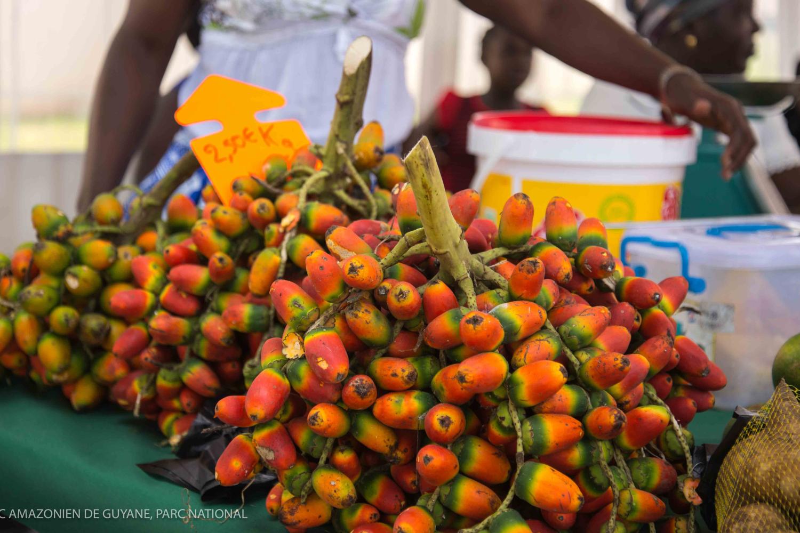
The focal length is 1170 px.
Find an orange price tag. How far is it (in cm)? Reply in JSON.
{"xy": [238, 130], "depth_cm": 119.5}
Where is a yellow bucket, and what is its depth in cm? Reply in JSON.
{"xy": [581, 166], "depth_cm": 141.9}
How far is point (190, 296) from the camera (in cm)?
111.0
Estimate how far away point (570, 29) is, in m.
1.412
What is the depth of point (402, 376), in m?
0.929
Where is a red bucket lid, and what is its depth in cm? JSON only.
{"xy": [573, 124], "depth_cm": 150.7}
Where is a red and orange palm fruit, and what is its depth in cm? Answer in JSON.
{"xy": [547, 488], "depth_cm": 90.5}
